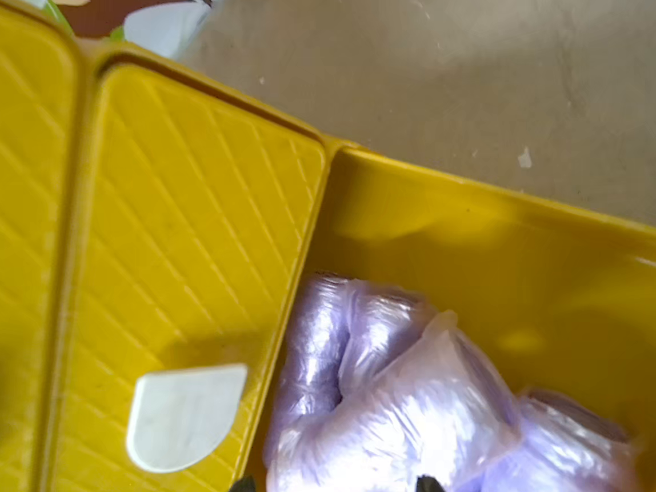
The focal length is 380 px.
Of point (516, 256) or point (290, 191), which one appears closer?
point (290, 191)

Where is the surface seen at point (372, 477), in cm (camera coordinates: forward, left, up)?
(12.7, -1.5, -7.5)

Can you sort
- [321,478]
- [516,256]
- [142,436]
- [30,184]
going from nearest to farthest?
[30,184] < [142,436] < [321,478] < [516,256]

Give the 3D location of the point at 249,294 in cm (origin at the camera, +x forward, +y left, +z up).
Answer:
(13.3, 2.7, -1.6)

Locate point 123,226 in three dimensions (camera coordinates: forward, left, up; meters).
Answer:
(0.099, 0.052, 0.004)

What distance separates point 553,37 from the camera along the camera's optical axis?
0.165 meters

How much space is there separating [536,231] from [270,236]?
10.9 cm

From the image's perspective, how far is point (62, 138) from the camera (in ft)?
0.277

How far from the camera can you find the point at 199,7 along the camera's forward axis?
0.413 m

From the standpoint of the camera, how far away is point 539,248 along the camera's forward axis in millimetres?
157

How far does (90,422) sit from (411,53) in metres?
0.210

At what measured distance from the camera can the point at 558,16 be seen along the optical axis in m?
0.164

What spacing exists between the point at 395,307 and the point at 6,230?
12.2cm

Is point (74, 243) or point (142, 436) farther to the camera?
point (142, 436)

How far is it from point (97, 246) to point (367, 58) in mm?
190

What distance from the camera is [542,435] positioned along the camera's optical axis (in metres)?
0.117

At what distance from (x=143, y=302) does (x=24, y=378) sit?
0.103ft

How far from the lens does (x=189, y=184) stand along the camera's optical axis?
0.350 feet

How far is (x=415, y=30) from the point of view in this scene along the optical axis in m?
0.213

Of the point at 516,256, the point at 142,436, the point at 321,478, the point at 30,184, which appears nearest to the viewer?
the point at 30,184

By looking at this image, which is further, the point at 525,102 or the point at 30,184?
the point at 525,102

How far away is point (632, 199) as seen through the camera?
0.140m

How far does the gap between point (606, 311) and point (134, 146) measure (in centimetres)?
16.3
